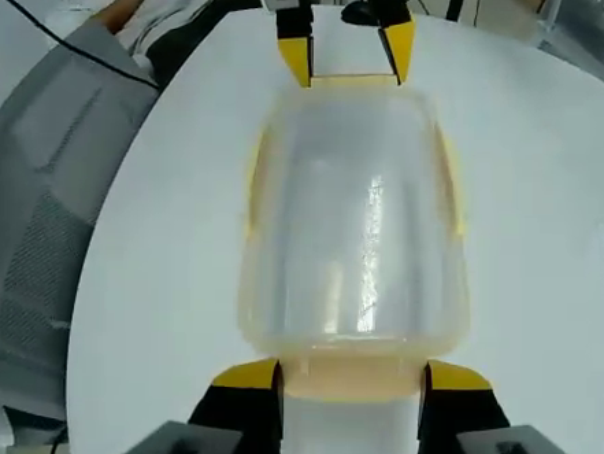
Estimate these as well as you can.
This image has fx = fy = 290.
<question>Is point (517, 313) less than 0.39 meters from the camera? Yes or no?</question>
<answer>Yes</answer>
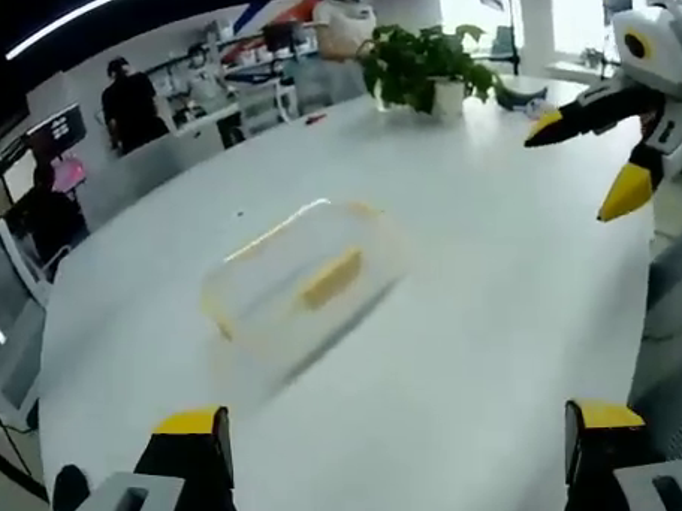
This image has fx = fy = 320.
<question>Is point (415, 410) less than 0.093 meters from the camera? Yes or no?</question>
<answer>No</answer>
